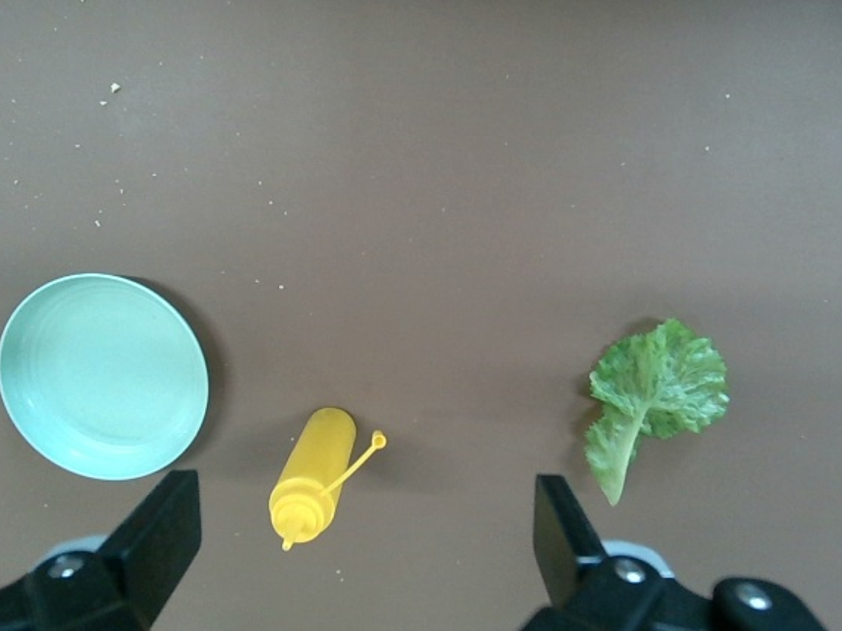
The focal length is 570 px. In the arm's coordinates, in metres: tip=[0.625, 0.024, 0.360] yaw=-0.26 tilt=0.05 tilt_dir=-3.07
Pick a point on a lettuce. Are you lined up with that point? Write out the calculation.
Lettuce: pixel (658, 380)
Going straight down, the gripper lands at: (414, 291)
Offset right in the image ≈ 0.218 m
Offset up in the image ≈ -0.079 m
Image right, in the arm's axes = (cos(yaw), sin(yaw)) = (cos(-0.26), sin(-0.26)) = (0.966, -0.257)
Image up, in the arm's axes = (-sin(yaw), cos(yaw)) = (0.257, 0.966)
Move = offset right × image right + offset up × image up = 0.218 × (0.966, -0.257) + (-0.079) × (0.257, 0.966) = (0.190, -0.132) m
Goal = tip + move = (0.625, 0.024) + (0.190, -0.132) = (0.815, -0.108) m
Distance to move = √(0.190² + (-0.132)²) = 0.231 m
Lined up (within 0.02 m)? 0.231 ≥ 0.02, so no
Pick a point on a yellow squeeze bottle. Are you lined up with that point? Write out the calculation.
Yellow squeeze bottle: pixel (306, 494)
Going straight down, the gripper lands at: (414, 291)
Offset right in the image ≈ -0.073 m
Offset up in the image ≈ -0.123 m
Image right, in the arm's axes = (cos(yaw), sin(yaw)) = (cos(-0.26), sin(-0.26)) = (0.966, -0.257)
Image up, in the arm's axes = (-sin(yaw), cos(yaw)) = (0.257, 0.966)
Move = offset right × image right + offset up × image up = -0.073 × (0.966, -0.257) + (-0.123) × (0.257, 0.966) = (-0.102, -0.100) m
Goal = tip + move = (0.625, 0.024) + (-0.102, -0.100) = (0.523, -0.076) m
Distance to move = √((-0.102)² + (-0.100)²) = 0.143 m
Lined up (within 0.02 m)? 0.143 ≥ 0.02, so no
